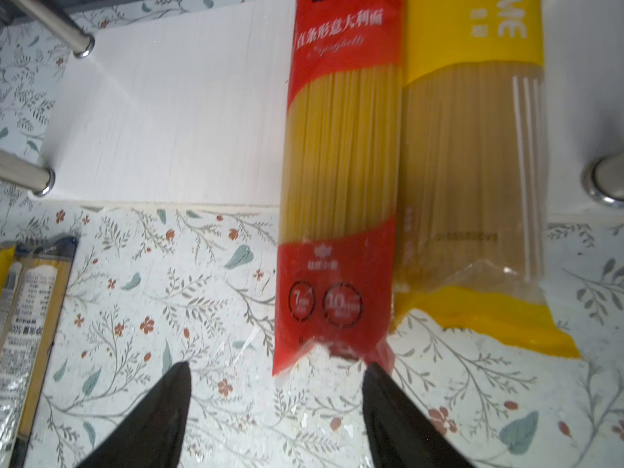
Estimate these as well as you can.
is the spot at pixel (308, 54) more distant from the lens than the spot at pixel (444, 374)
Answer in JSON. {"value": false}
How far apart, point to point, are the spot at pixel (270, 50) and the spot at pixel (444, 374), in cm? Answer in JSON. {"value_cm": 29.6}
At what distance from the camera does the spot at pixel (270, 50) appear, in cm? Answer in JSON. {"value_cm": 23.1}
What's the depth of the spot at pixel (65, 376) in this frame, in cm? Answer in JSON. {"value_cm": 25.8}
